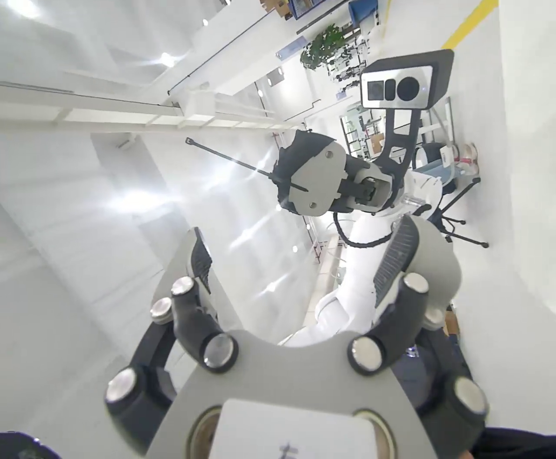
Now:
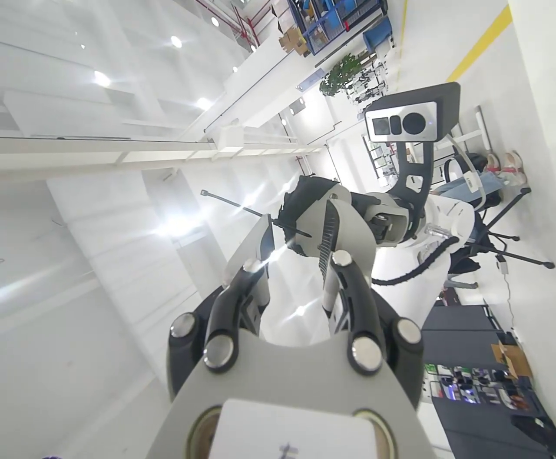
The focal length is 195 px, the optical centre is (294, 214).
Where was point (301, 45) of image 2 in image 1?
[283, 5]
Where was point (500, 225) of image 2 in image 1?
[452, 210]
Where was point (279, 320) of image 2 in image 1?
[250, 296]
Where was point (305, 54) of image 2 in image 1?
[286, 17]
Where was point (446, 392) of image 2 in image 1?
hidden
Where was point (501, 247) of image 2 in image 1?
[450, 230]
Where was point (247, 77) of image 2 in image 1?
[220, 34]
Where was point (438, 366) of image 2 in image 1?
hidden
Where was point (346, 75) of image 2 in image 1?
[329, 49]
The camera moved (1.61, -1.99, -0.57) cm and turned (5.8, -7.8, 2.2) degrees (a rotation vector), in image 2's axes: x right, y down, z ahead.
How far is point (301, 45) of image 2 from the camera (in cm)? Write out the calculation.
In image 1: (283, 5)
Lens distortion: small
Without the rotation = (283, 5) rotated by (-5.8, 7.8, -2.2) degrees = (302, 44)
Shift in x = 302 − 301 = 1 px, too small to triangulate
Depth ≈ 421.8 cm
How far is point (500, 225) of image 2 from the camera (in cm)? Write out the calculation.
In image 1: (452, 210)
Lens distortion: small
Without the rotation = (452, 210) rotated by (-5.8, 7.8, -2.2) degrees = (502, 223)
Shift in x = 502 − 500 = 2 px, too small to triangulate
Depth ≈ 228.2 cm
